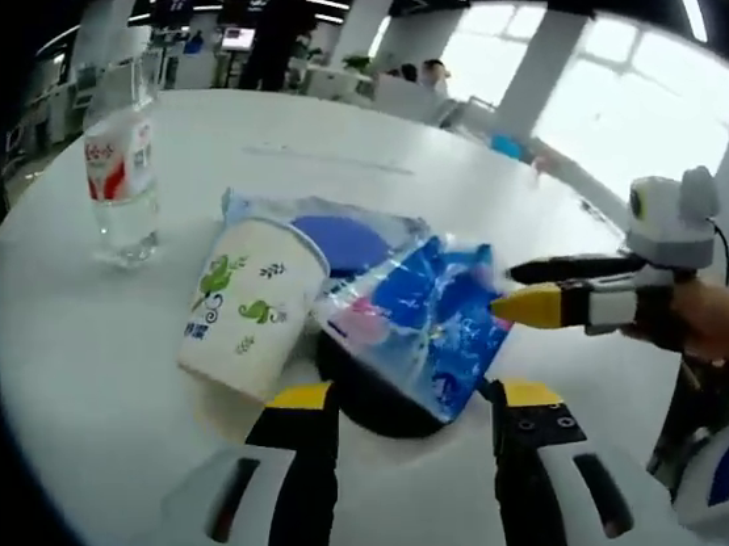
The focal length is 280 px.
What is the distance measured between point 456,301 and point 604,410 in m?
0.220

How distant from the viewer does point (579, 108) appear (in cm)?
159.9

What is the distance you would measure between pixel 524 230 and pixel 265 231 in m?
0.473

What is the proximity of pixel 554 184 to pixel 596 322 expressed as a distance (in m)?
1.402

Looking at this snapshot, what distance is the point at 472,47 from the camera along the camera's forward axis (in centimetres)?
270.6

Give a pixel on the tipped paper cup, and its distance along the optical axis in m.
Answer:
(251,303), 0.114 m

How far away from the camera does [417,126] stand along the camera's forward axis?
0.907m

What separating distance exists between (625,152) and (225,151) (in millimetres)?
2568

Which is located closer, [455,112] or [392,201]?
[392,201]

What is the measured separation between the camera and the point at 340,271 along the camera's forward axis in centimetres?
22.5

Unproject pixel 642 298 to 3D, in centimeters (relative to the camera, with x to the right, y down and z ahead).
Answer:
(16.4, 1.7, 10.3)

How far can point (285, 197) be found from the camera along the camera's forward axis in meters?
0.302

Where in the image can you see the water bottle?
(120, 166)

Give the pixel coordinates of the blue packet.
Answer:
[419, 323]

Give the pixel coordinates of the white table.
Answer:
(393, 152)

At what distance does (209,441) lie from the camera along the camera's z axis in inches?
4.43

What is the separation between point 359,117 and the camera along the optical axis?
2.442ft

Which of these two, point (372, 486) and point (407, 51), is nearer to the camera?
point (372, 486)

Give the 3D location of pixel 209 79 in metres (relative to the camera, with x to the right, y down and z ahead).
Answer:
(-2.599, -2.946, 3.084)

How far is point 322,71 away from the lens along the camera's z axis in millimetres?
2324
